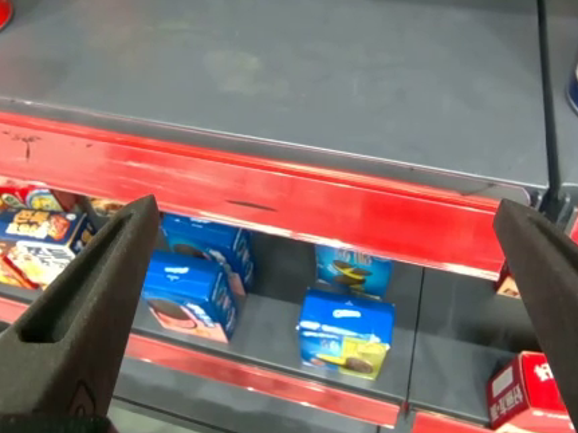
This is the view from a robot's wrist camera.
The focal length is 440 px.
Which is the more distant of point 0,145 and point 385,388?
Point 385,388
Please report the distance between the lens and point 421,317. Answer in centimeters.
59.6 cm
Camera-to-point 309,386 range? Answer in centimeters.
55.9 cm
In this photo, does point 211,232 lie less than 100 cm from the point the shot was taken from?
Yes
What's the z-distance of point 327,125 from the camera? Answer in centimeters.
23.0 cm
